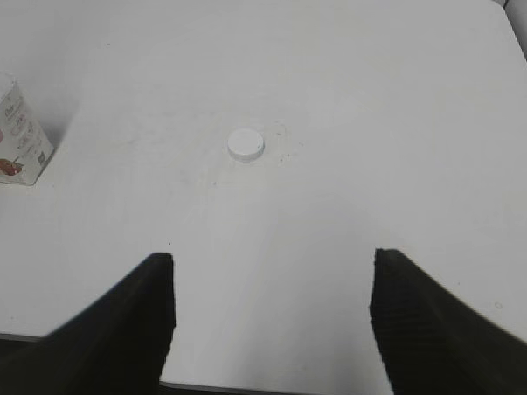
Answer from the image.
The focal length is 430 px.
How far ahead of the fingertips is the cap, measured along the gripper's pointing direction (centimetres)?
About 34cm along the axis.
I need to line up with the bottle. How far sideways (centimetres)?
I'd say 23cm left.
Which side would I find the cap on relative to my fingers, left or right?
left
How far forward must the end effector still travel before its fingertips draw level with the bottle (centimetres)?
About 28cm, forward only.
